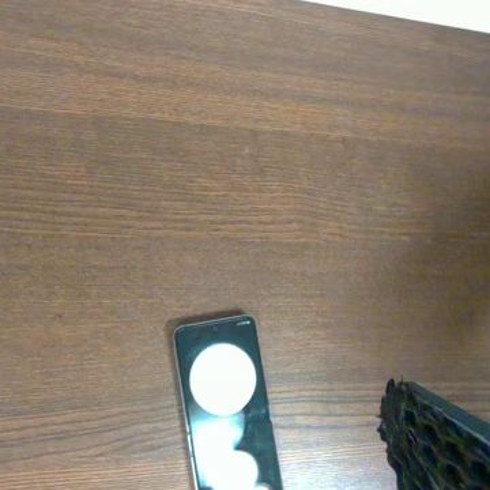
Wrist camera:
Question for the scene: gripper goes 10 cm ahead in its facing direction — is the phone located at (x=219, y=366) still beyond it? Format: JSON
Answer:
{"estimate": true}
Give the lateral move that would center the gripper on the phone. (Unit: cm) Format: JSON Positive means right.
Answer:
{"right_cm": 2.8}
